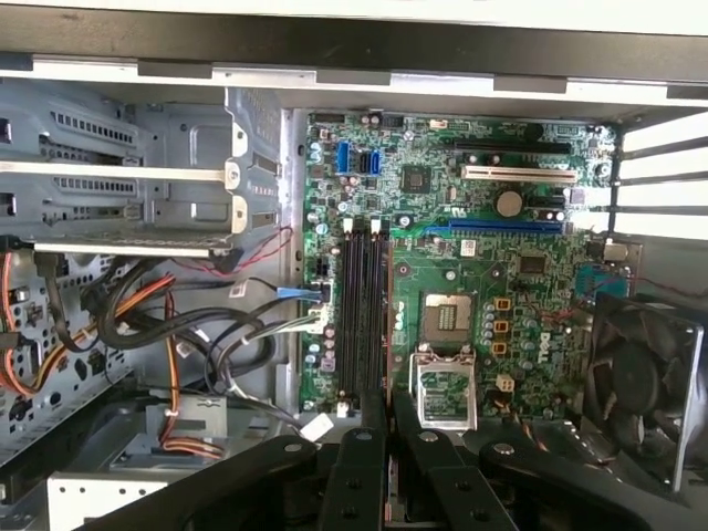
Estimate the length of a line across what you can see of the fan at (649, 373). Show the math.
Physical size ≈ 9.7 cm
Opposite edges: (638, 462), (658, 303)
Size in the image = √((658 − 638)² + (462 − 303)²) = 160 px
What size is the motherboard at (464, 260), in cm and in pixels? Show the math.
Physical size ≈ 24.6 cm
Opposite edges: (457, 428), (471, 117)
Size in the image = √((471 − 457)² + (428 − 117)²) = 311 px
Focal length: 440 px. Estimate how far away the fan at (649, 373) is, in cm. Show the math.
Depth = focal length × physical size ÷ size in the image = 440 × 9.7 ÷ 160 = 26.7 cm
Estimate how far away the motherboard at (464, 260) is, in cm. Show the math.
Depth = focal length × physical size ÷ size in the image = 440 × 24.6 ÷ 311 = 34.8 cm
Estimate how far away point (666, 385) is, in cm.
23.7
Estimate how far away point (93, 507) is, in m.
0.22
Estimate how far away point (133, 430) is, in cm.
32.7
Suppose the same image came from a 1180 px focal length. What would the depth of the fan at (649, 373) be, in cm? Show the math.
Depth = focal length × physical size ÷ size in the image = 1180 × 9.7 ÷ 160 = 71.5 cm
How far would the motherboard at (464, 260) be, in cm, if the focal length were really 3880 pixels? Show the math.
Depth = focal length × physical size ÷ size in the image = 3880 × 24.6 ÷ 311 = 306.9 cm
